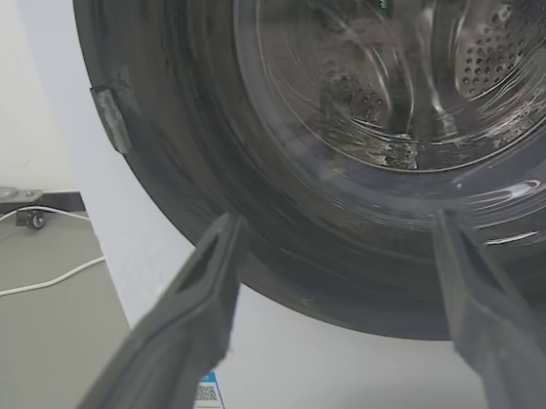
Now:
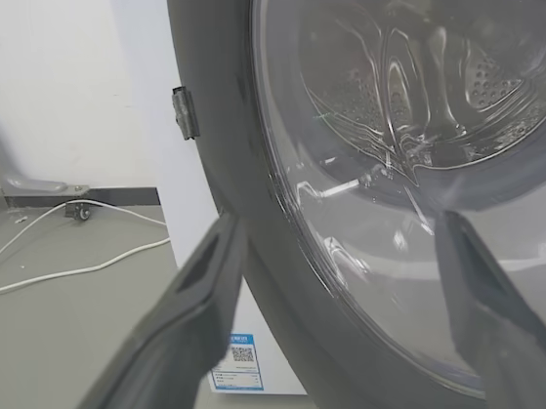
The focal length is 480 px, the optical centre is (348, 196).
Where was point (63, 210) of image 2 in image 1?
[14, 218]
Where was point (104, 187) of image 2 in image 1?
[59, 192]
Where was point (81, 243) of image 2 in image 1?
[34, 255]
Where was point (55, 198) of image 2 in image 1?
[5, 205]
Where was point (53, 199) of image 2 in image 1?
[3, 206]
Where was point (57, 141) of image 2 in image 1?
[4, 142]
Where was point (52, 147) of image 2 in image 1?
out of view
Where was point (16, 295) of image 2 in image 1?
out of view
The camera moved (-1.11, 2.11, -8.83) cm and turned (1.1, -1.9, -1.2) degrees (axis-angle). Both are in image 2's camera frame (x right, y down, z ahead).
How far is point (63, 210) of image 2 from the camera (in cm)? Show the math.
Same point in image 1: (14, 218)
Lens distortion: too large to triangulate
Estimated depth ~ 120.6 cm
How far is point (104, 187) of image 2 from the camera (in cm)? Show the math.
Same point in image 1: (59, 192)
Lens distortion: small
Corrected for the turn = (59, 192) rotated by (-1.1, 1.9, 1.2) degrees = (80, 195)
Shift in x = 80 - 104 = -24 px
Pixels from centre = 80 - 348 = -268 px
Depth = (focal length * move right - pixels from centre * move ahead) / shift = (480 * (-1.11) - (-268) * (-8.83)) / (-24) = (-532.8 - 2366.44) / (-24) = -2899.24 / (-24) = 120.8 cm
